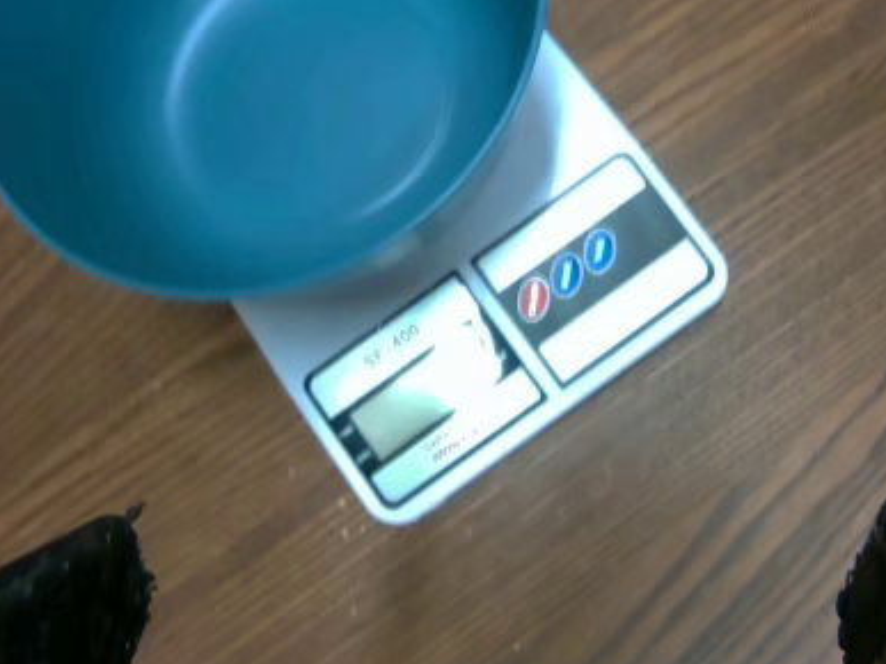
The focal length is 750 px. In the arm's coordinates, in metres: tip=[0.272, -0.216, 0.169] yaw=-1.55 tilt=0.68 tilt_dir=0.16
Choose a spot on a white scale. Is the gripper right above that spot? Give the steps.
White scale: at (433, 356)
Going straight down, the gripper lands at: (561, 495)
Error right in the image ~ -0.043 m
Error up in the image ~ 0.048 m
Image right, in the arm's axes = (cos(yaw), sin(yaw)) = (cos(-1.55), sin(-1.55)) = (0.021, -1.000)
Image up, in the arm's axes = (-sin(yaw), cos(yaw)) = (1.000, 0.021)
Move = error right * image right + error up * image up = -0.043 * (0.021, -1.000) + 0.048 * (1.000, 0.021) = (0.047, 0.044) m
Goal = tip + move = (0.272, -0.216) + (0.047, 0.044) = (0.319, -0.172) m
Length of the move = sqrt(0.047**2 + 0.044**2) = 0.064 m
Lined up (within 0.02 m)? 0.064 >= 0.02, so no
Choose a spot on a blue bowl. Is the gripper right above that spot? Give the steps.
Blue bowl: at (246, 46)
Going straight down, the gripper lands at: (561, 495)
Error right in the image ~ -0.112 m
Error up in the image ~ 0.158 m
Image right, in the arm's axes = (cos(yaw), sin(yaw)) = (cos(-1.55), sin(-1.55)) = (0.021, -1.000)
Image up, in the arm's axes = (-sin(yaw), cos(yaw)) = (1.000, 0.021)
Move = error right * image right + error up * image up = -0.112 * (0.021, -1.000) + 0.158 * (1.000, 0.021) = (0.156, 0.115) m
Goal = tip + move = (0.272, -0.216) + (0.156, 0.115) = (0.428, -0.101) m
Length of the move = sqrt(0.156**2 + 0.115**2) = 0.194 m
Lined up (within 0.02 m)? 0.194 >= 0.02, so no
